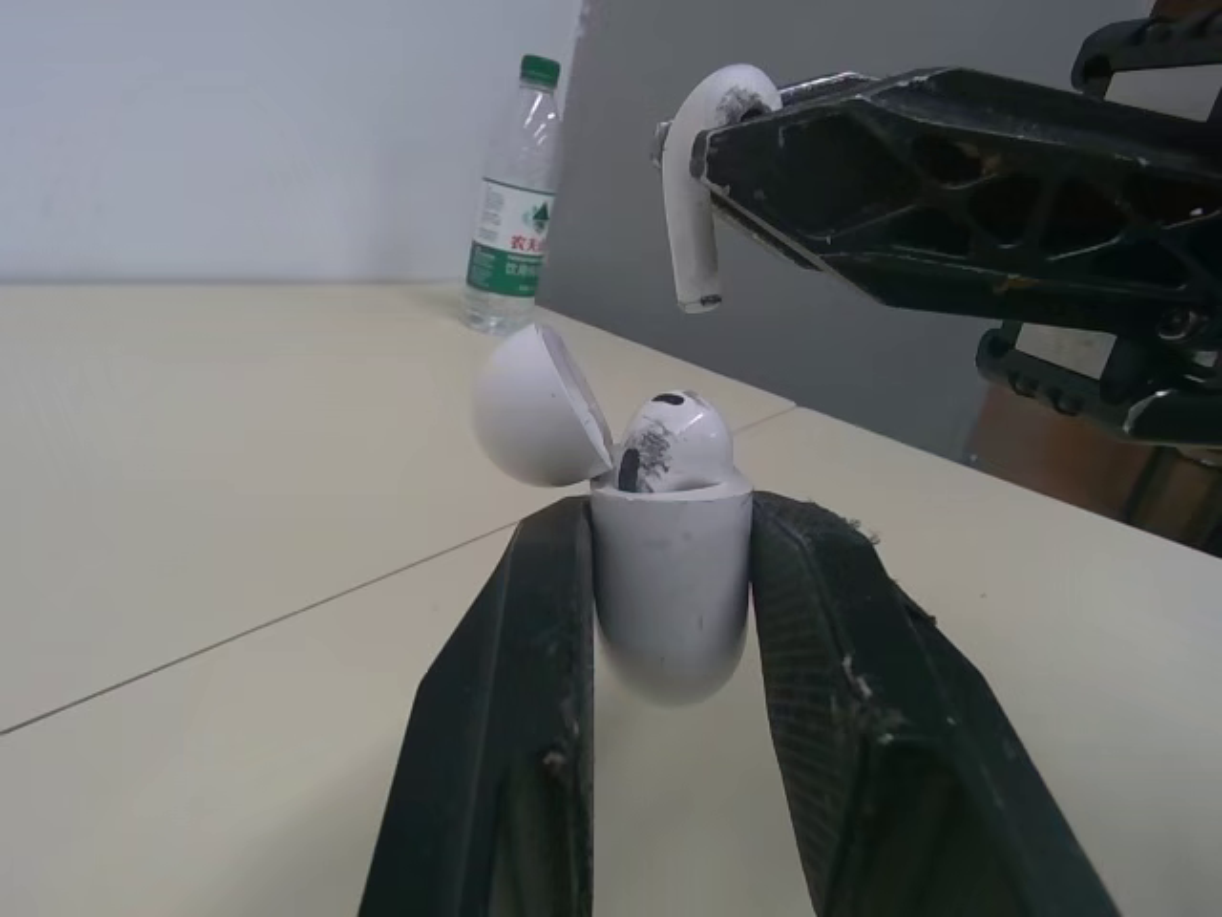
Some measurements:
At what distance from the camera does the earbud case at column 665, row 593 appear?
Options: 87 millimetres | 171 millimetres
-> 87 millimetres
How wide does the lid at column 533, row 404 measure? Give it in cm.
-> 1.5 centimetres
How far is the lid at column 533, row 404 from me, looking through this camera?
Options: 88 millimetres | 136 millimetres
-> 88 millimetres
